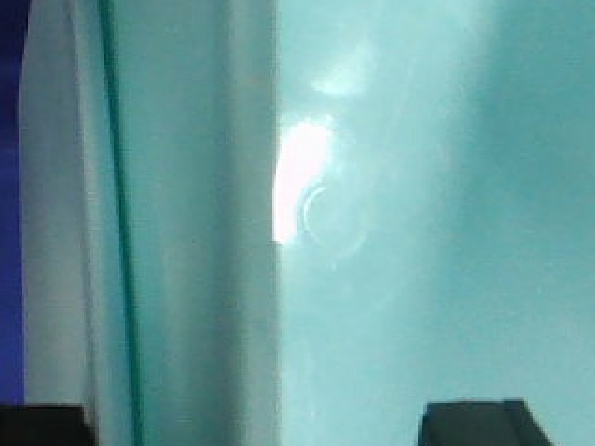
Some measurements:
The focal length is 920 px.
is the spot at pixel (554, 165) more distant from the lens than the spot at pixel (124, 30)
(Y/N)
Y
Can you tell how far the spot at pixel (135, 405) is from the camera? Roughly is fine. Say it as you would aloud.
eleven centimetres
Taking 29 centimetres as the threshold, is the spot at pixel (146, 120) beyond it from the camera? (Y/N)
N
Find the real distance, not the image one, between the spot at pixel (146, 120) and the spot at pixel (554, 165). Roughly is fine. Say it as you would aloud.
thirteen centimetres
